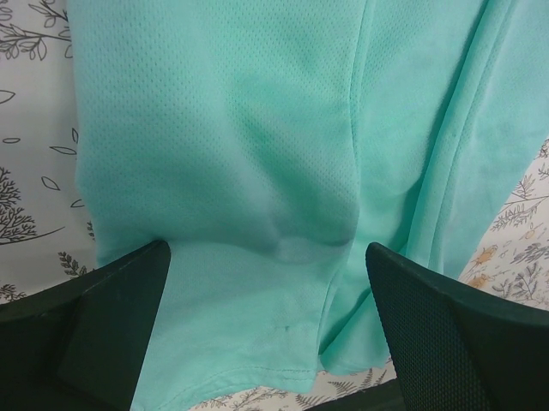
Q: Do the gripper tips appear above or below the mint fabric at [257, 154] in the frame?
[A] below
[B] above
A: A
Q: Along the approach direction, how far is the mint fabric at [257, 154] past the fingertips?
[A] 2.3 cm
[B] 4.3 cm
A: A
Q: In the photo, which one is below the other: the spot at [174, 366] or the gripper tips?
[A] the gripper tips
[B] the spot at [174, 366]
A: B
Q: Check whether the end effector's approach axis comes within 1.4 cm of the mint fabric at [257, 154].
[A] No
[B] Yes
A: A
